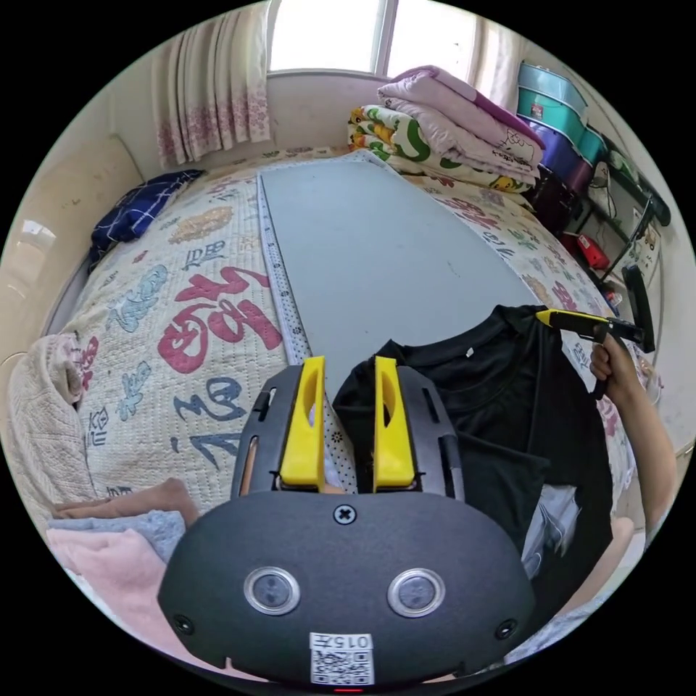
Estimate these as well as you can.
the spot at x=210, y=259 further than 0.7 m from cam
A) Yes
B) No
B
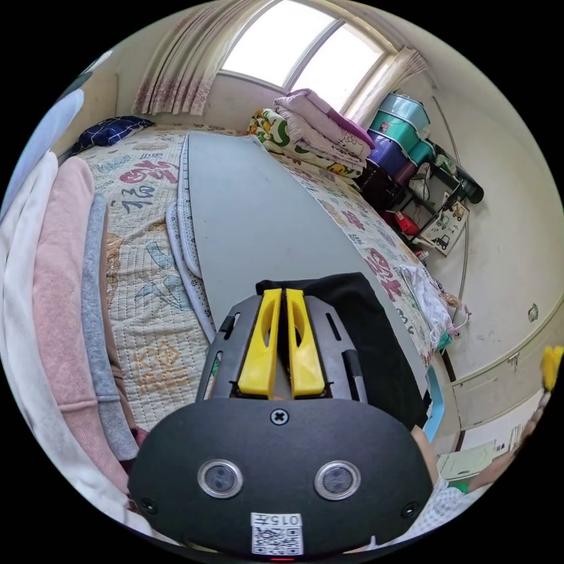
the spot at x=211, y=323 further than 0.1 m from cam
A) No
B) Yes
B
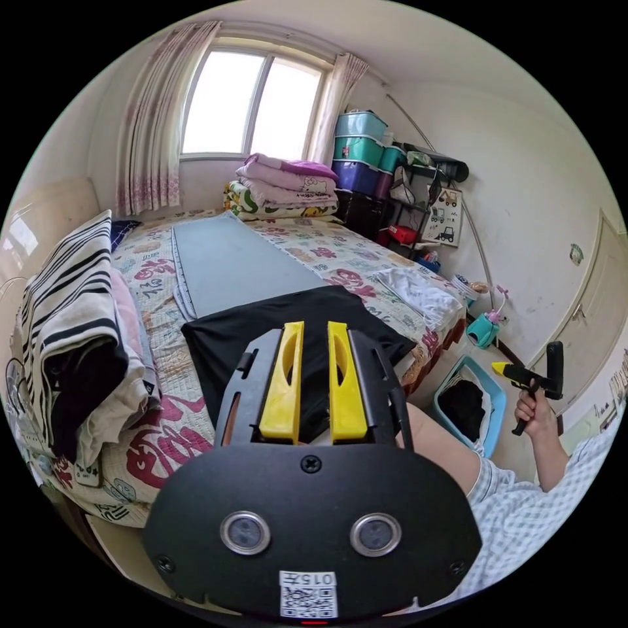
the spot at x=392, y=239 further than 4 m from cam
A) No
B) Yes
A
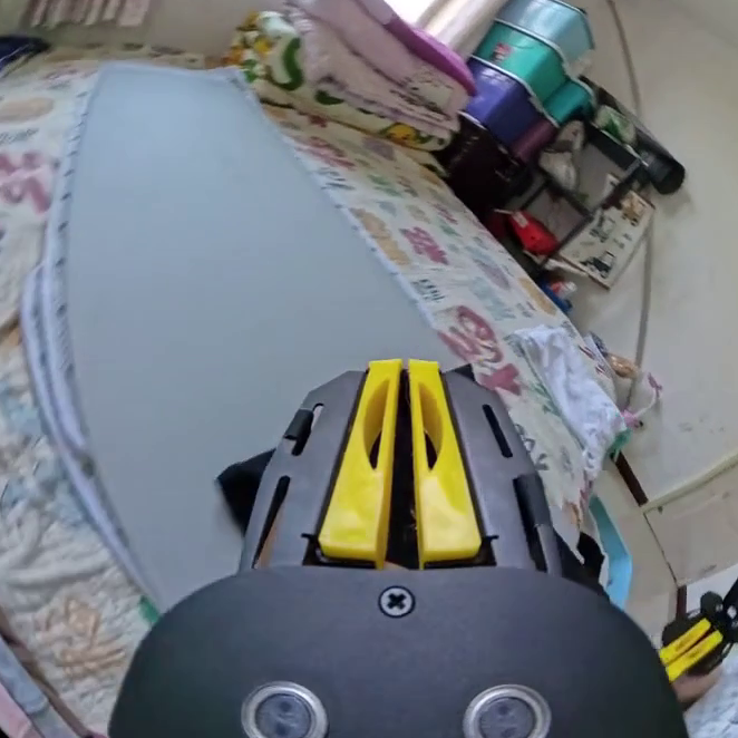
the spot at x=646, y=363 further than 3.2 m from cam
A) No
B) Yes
A
